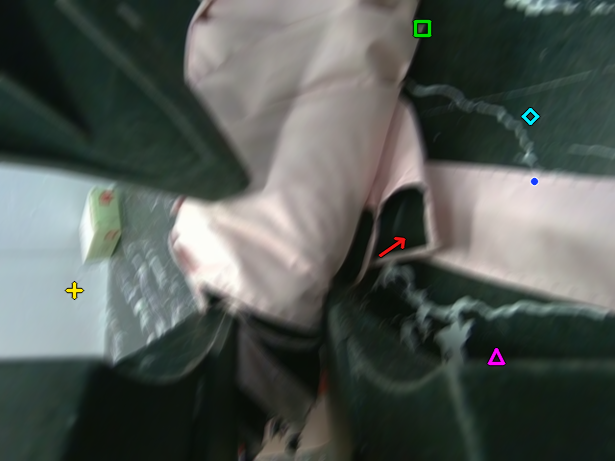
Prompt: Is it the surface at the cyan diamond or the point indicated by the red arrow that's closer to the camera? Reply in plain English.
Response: The surface at the cyan diamond is closer to the camera.

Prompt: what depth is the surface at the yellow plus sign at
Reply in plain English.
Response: 60.2 centimetres, roughly.

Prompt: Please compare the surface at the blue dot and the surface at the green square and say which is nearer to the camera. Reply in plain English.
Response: The surface at the blue dot, it seems.

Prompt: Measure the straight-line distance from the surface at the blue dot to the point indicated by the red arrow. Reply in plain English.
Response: It comes to 4.0 centimetres.

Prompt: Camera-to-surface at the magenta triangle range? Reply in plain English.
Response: 11.0 centimetres.

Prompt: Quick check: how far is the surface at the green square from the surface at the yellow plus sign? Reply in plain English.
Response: roughly 63.0 centimetres

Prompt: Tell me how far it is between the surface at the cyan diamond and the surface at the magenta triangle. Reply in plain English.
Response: 6.2 centimetres

